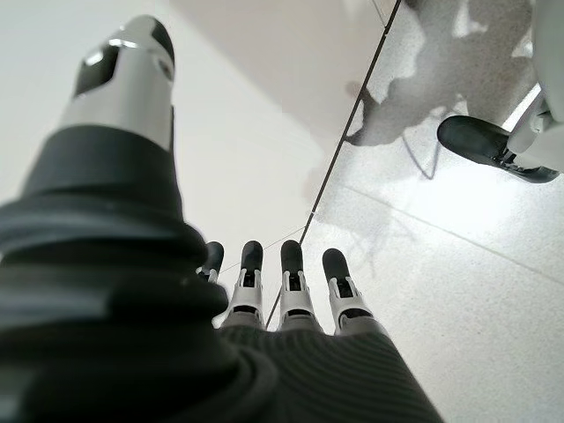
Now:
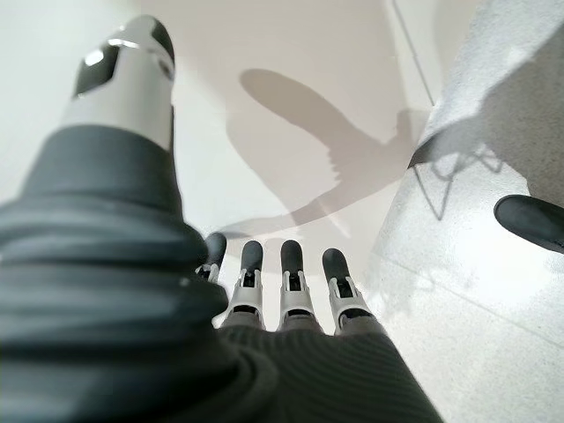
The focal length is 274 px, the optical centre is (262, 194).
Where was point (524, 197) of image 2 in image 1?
[462, 117]
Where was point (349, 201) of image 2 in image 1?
[297, 109]
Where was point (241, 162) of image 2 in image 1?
[167, 18]
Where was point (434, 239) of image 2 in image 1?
[384, 163]
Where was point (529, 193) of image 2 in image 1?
[467, 113]
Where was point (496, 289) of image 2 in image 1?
[433, 203]
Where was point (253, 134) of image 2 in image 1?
out of view
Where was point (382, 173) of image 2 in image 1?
[333, 89]
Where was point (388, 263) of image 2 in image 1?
[344, 189]
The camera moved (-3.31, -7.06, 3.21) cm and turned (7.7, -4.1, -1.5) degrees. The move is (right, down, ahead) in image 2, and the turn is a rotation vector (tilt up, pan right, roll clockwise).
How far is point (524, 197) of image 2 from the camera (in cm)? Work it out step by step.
Same point in image 1: (462, 117)
Lens distortion: too large to triangulate
Depth ≈ 49.9 cm
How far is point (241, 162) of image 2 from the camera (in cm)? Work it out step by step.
Same point in image 1: (167, 18)
Lens distortion: too large to triangulate
Depth ≈ 17.1 cm
